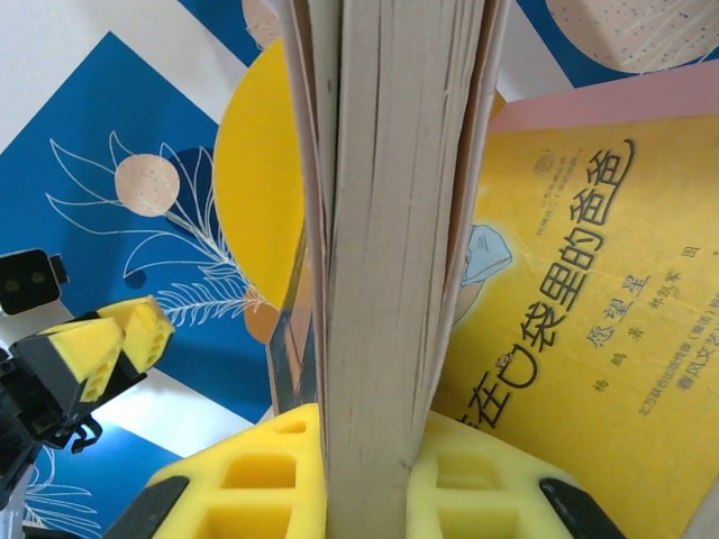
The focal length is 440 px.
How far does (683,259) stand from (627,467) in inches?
2.18

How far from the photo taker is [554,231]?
15.6 cm

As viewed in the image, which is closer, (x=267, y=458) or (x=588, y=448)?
(x=267, y=458)

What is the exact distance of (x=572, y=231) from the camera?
0.491 feet

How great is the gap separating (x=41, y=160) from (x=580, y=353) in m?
0.803

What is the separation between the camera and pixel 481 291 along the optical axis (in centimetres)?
16.8

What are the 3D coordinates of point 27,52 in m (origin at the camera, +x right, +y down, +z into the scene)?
(-0.484, -0.319, 0.643)

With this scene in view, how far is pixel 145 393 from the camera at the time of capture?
31.61 inches

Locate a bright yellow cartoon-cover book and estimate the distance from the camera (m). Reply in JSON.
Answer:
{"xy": [562, 316], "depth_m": 0.133}

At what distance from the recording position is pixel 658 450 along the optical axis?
94 mm

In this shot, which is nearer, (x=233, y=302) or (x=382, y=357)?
(x=382, y=357)

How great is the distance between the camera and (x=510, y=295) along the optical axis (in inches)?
6.11

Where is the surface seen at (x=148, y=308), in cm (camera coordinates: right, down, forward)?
(-14.3, 2.7, 30.2)

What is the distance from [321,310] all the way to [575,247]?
0.113m

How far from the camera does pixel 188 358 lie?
0.817 m

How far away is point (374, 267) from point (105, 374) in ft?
0.965

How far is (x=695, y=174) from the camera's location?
0.124 metres

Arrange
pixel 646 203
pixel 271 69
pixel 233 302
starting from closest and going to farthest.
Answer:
1. pixel 646 203
2. pixel 271 69
3. pixel 233 302
